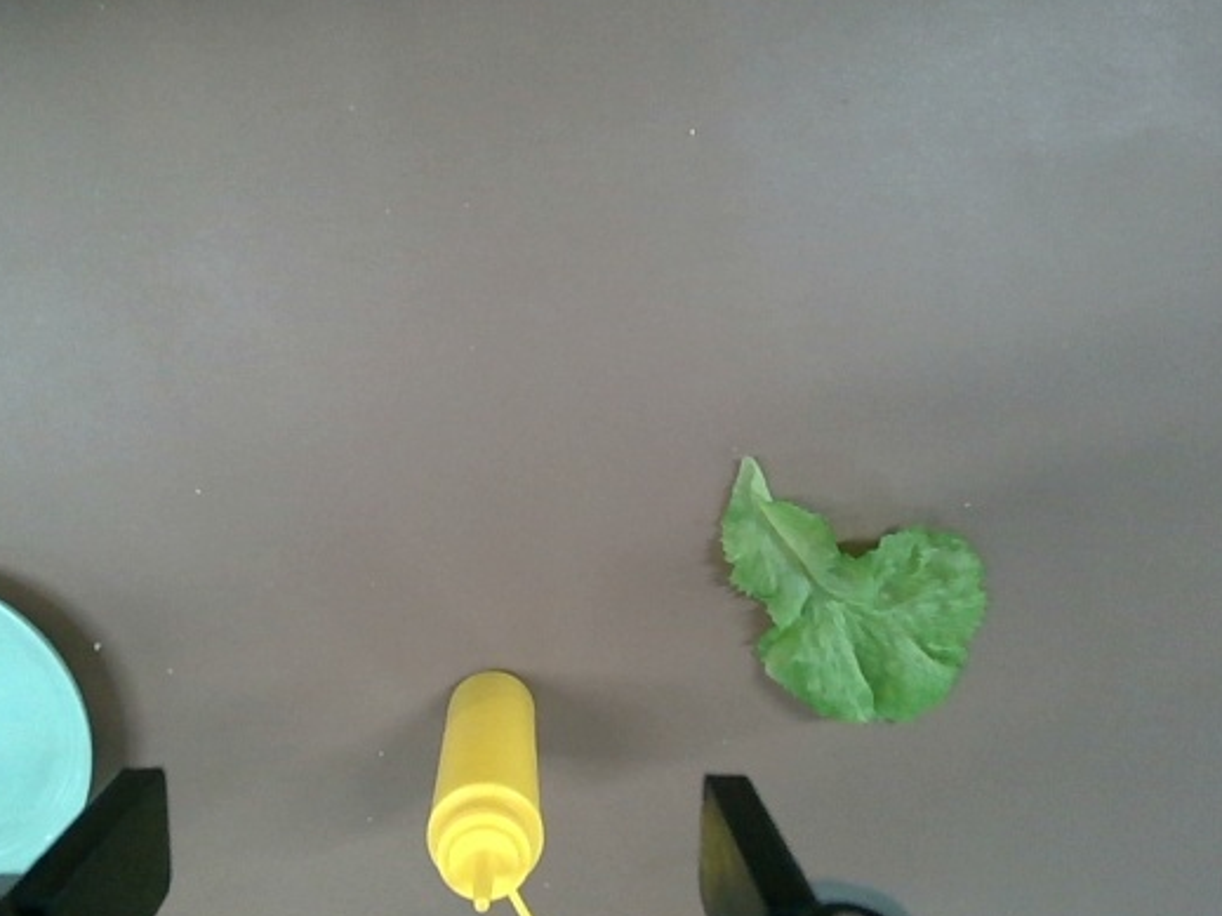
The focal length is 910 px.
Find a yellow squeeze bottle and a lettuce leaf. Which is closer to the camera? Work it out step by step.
Yellow squeeze bottle: pixel (483, 822), depth ≈ 36.1 cm
Lettuce leaf: pixel (869, 634), depth ≈ 48.8 cm
Compare the depths: 36.1 < 48.8
Answer: yellow squeeze bottle
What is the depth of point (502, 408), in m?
0.482
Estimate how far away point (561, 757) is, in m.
0.511
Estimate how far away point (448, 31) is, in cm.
45.4
